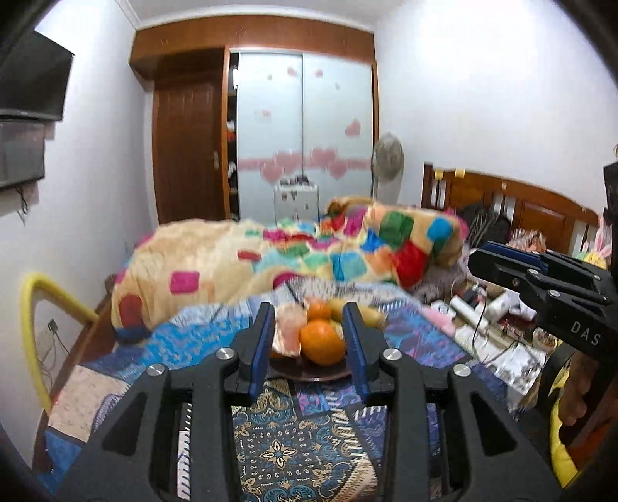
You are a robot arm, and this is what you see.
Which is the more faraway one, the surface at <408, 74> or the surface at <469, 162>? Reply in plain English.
My answer is the surface at <408, 74>.

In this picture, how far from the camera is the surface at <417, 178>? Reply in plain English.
That's 5.9 ft.

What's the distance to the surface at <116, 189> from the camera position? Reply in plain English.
Around 4.9 ft.

